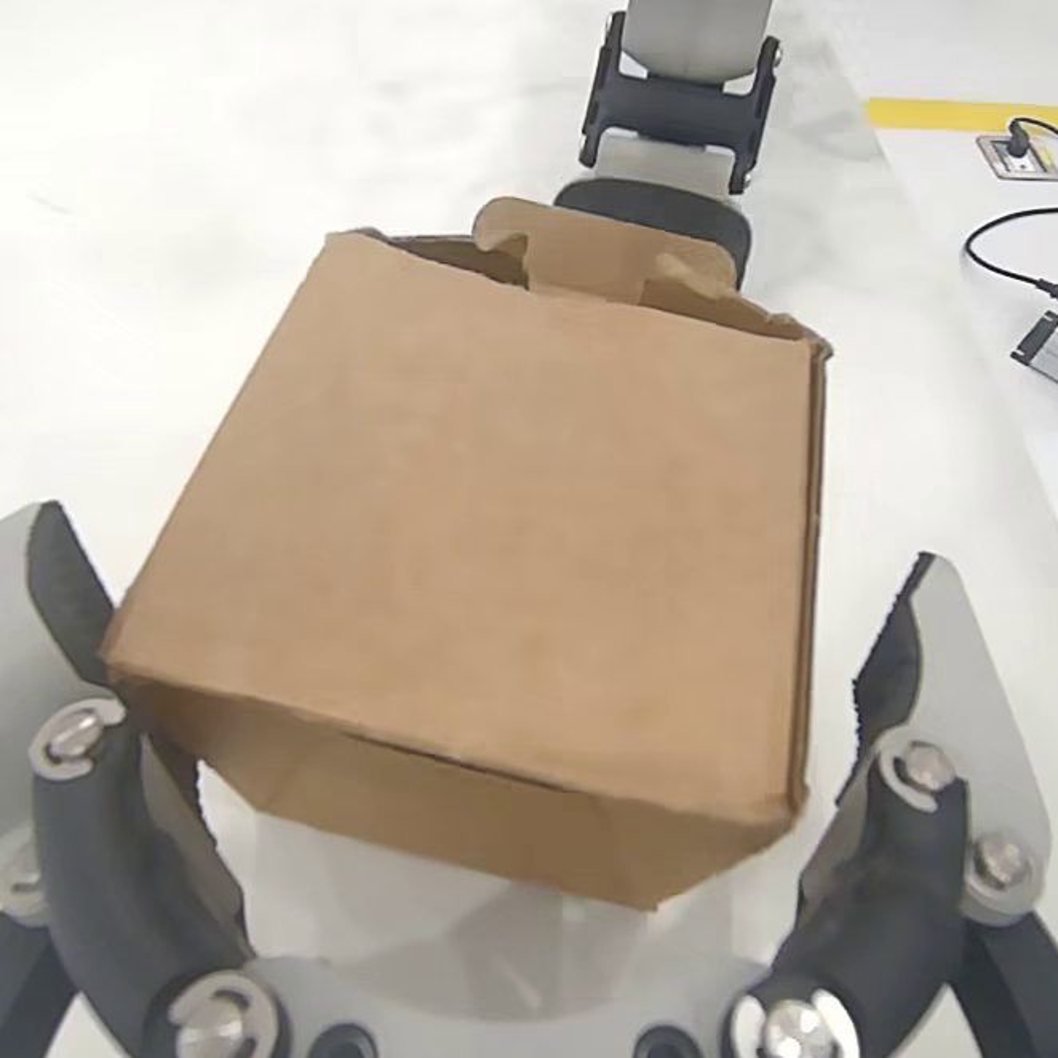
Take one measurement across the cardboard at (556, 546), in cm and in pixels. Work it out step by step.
Real size: about 8.5 cm
Edges: (205, 456), (808, 612)
Apparent size = sqrt((808 - 205)^2 + (612 - 456)^2) = 623 px
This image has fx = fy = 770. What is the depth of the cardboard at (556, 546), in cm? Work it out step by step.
Distance = focal length * real size / apparent size = 770 * 8.5 / 623 = 10.5 cm
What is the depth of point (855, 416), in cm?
22.3
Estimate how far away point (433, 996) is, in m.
0.139
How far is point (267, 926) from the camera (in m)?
0.144
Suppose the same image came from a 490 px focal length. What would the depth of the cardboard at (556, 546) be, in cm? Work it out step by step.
Distance = focal length * real size / apparent size = 490 * 8.5 / 623 = 6.7 cm
